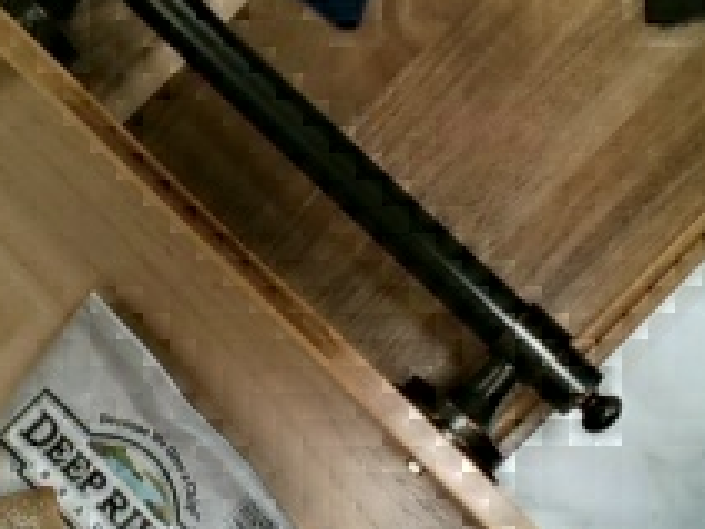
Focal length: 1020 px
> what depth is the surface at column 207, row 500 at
395 mm
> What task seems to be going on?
Possibly opening or closing a drawer
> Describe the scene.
A dark metal bar handle is mounted on a wooden surface, running diagonally across the view. A light grey chip bag with printed lettering lies at the lower left, next to a wooden edge. A pale surface shows at the lower right.
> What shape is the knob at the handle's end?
Small and rounded
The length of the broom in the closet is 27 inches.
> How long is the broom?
The broom is 27 inches long.
